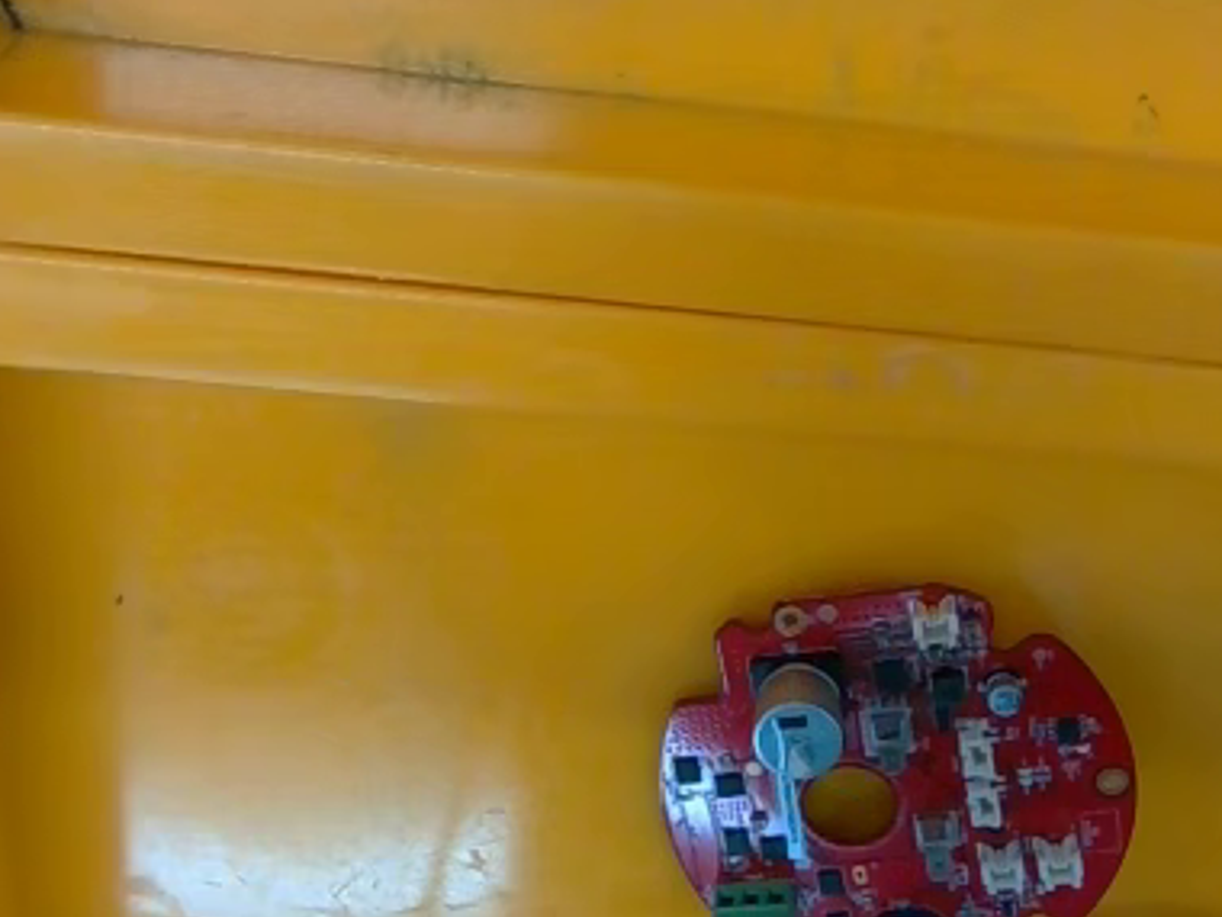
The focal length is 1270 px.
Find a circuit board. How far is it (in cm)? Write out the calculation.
Position in the image: (1001, 789)
Endpoints: (664, 789), (1133, 789)
Apparent span = 1133 - 664 = 469 px
Physical span ≈ 9.0 cm
Distance from the camera = focal length × physical span / apparent span = 1270 × 9.0 / 469 = 24.4 cm
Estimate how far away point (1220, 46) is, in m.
0.21
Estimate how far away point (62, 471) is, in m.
0.23
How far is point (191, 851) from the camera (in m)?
0.26
